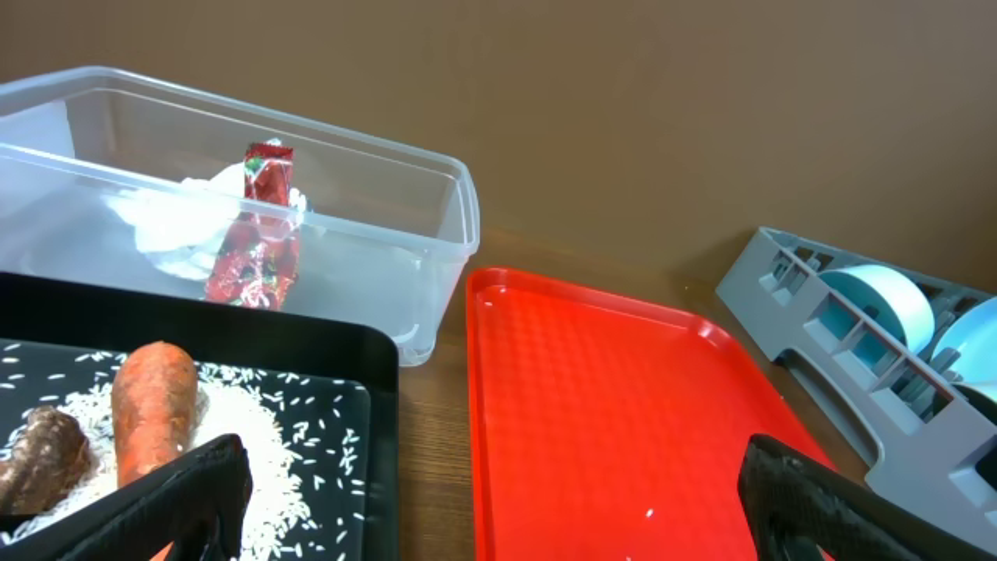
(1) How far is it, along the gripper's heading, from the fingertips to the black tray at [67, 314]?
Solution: In the gripper's forward direction, the gap from the tips to the black tray at [67, 314] measures 0.176 meters.
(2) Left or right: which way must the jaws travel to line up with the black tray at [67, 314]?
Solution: In the photo, the black tray at [67, 314] is found to the left of the gripper.
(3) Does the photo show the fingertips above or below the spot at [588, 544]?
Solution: The fingertips appear above the spot at [588, 544] in the photo.
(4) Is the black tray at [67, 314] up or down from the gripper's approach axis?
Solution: For pointing at the black tray at [67, 314], the required vertical shift in the end effector's frame is down.
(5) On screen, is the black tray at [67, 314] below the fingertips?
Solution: No.
